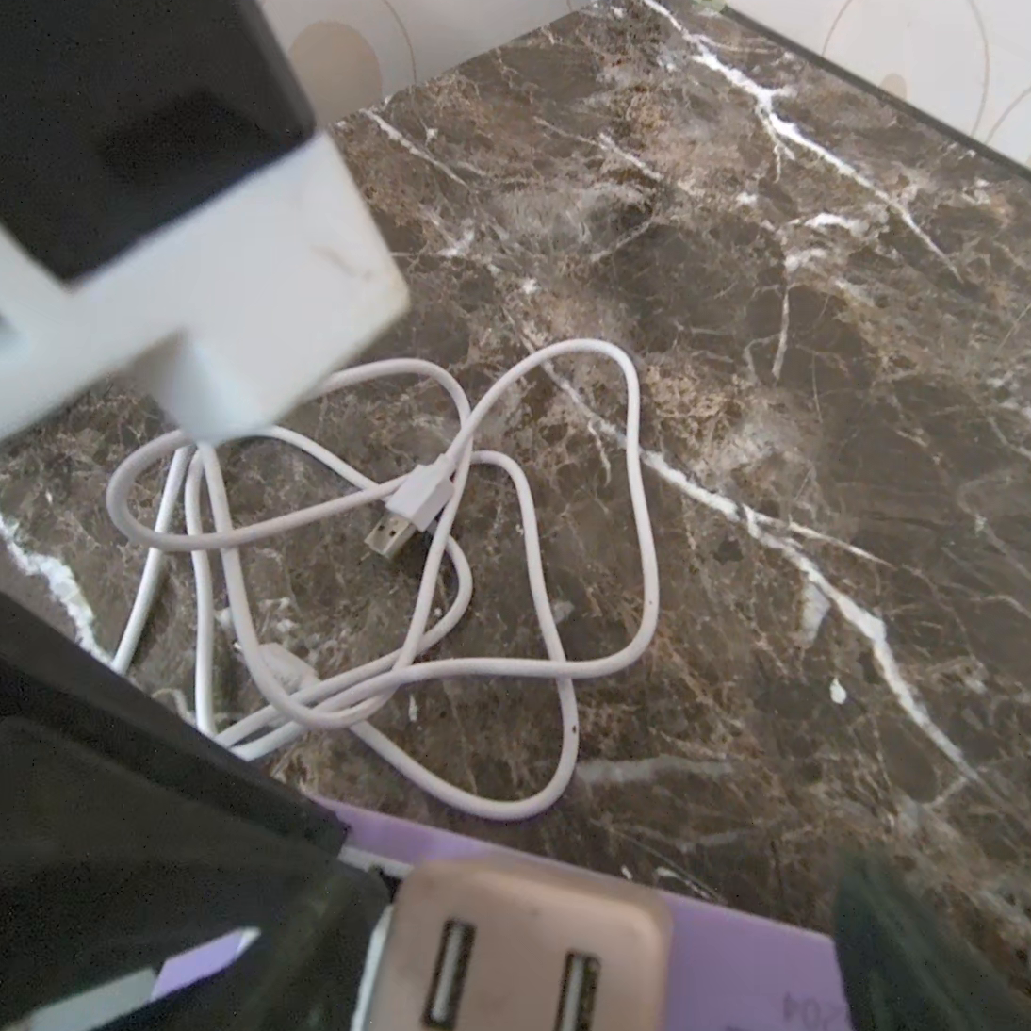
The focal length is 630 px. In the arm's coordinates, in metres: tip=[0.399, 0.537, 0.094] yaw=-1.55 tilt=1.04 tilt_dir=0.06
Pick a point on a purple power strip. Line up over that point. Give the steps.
Purple power strip: at (757, 1013)
Where the gripper would land: (604, 892)
Error right in the image ≈ 0.027 m
Error up in the image ≈ -0.016 m
Image right, in the arm's axes = (cos(yaw), sin(yaw)) = (cos(-1.55), sin(-1.55)) = (0.021, -1.000)
Image up, in the arm's axes = (-sin(yaw), cos(yaw)) = (1.000, 0.021)
Move = error right × image right + error up × image up = 0.027 × (0.021, -1.000) + (-0.016) × (1.000, 0.021) = (-0.015, -0.027) m
New position = tip + move = (0.399, 0.537) + (-0.015, -0.027) = (0.384, 0.510) m
Length of the move = √((-0.015)² + (-0.027)²) = 0.031 m
Lined up before moving (within 0.02 m)? 0.031 ≥ 0.02, so no
